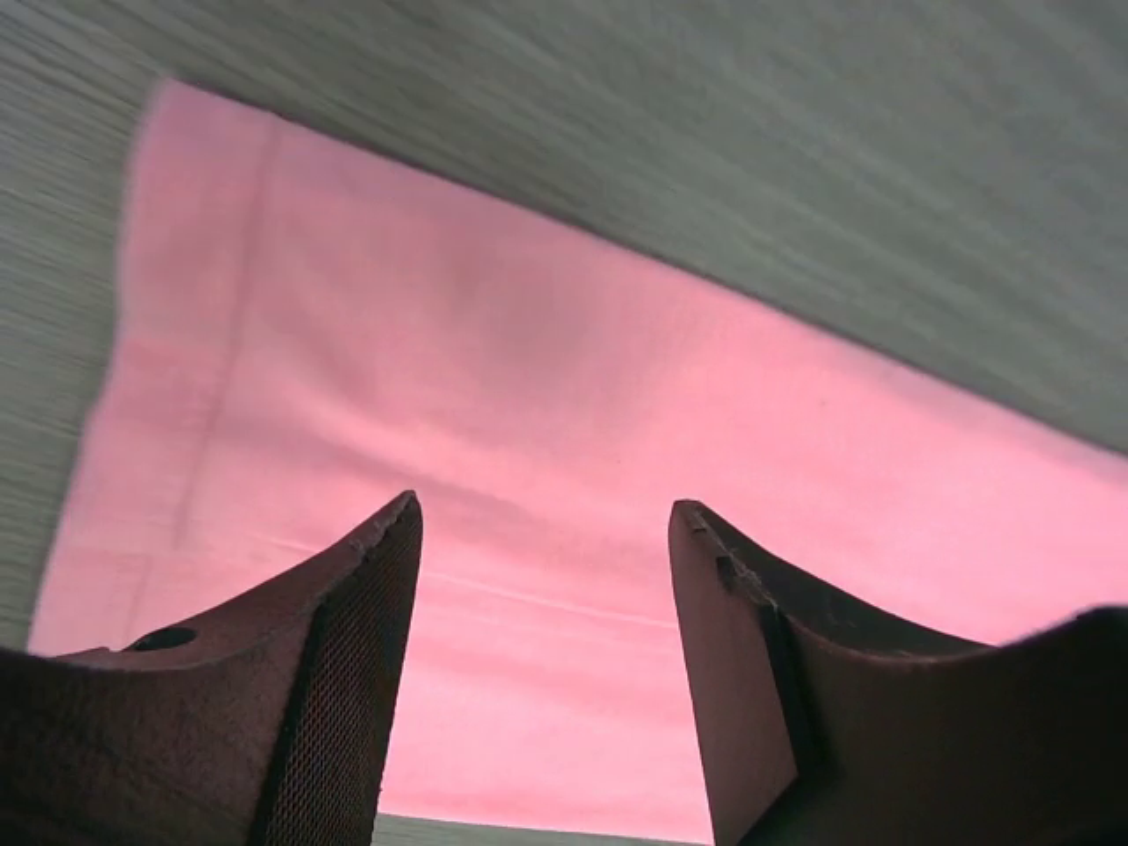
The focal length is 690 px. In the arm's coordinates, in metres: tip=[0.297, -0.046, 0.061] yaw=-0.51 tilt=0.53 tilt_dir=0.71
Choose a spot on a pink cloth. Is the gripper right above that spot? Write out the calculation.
Pink cloth: pixel (355, 330)
Spot straight below the gripper: (517, 429)
Offset right in the image: about -0.040 m
Offset up in the image: about 0.030 m
Image right, in the arm's axes = (cos(yaw), sin(yaw)) = (cos(-0.51), sin(-0.51)) = (0.873, -0.488)
Image up, in the arm's axes = (-sin(yaw), cos(yaw)) = (0.488, 0.873)
Move = offset right * image right + offset up * image up = -0.040 * (0.873, -0.488) + 0.030 * (0.488, 0.873) = (-0.020, 0.046) m
New position = tip + move = (0.297, -0.046) + (-0.020, 0.046) = (0.277, 0.000) m
Length of the move = sqrt((-0.020)^2 + 0.046^2) = 0.050 m
Lined up (within 0.02 m)? 0.050 >= 0.02, so no
